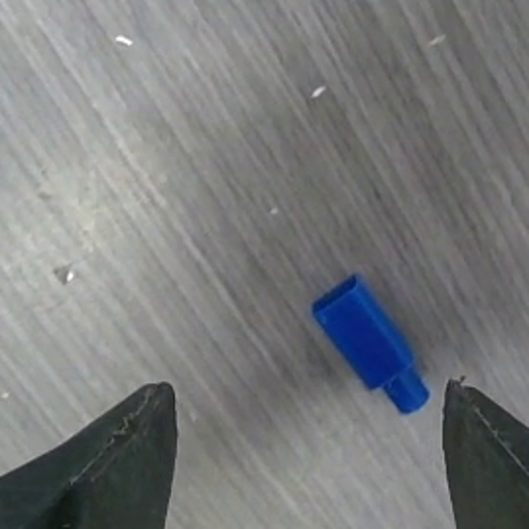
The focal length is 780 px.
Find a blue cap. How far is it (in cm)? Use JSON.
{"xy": [349, 311], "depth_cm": 17.2}
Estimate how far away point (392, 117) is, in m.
0.168
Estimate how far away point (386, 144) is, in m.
0.169
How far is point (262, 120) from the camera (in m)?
0.168
